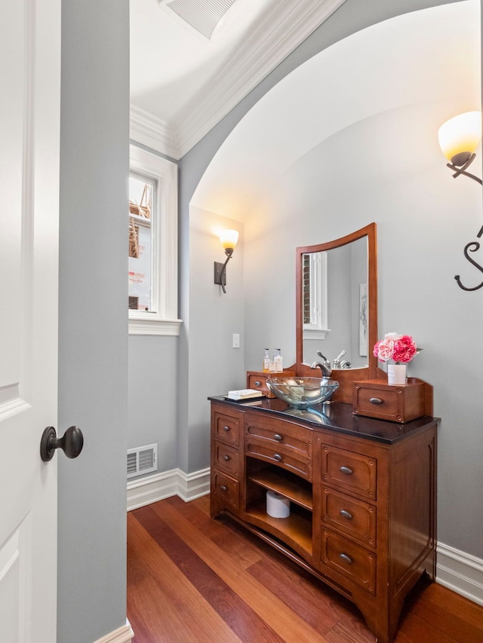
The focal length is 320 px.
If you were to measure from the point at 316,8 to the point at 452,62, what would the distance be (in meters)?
0.69

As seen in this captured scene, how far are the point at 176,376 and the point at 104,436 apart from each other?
152 centimetres

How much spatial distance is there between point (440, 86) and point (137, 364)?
94.6 inches

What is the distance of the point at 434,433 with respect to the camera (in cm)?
158

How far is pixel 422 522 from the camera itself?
1.48 meters

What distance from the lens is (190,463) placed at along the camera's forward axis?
2.45 m

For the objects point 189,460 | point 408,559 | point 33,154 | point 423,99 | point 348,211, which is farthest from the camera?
point 189,460

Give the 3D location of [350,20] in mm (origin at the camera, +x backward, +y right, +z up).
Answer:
(-1455, 491, 1356)

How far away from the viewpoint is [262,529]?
72.4 inches

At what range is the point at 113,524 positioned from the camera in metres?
1.11

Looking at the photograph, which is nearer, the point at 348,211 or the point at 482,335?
the point at 482,335

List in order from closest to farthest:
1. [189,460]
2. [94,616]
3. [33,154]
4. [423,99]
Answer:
[33,154], [94,616], [423,99], [189,460]

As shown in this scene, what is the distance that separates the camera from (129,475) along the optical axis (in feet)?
7.61

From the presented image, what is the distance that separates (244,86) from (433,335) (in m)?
1.84

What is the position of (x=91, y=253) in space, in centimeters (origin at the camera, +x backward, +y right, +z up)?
(-106, -49, 22)

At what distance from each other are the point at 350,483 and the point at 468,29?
6.23 ft

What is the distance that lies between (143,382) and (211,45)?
7.14ft

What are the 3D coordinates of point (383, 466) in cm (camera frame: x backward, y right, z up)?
(-125, 55, -56)

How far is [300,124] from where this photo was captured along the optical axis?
2.07m

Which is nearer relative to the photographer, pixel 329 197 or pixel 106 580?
pixel 106 580

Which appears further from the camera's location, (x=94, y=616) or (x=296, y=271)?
(x=296, y=271)

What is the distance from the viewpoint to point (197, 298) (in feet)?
8.36

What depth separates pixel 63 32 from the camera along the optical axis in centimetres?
99
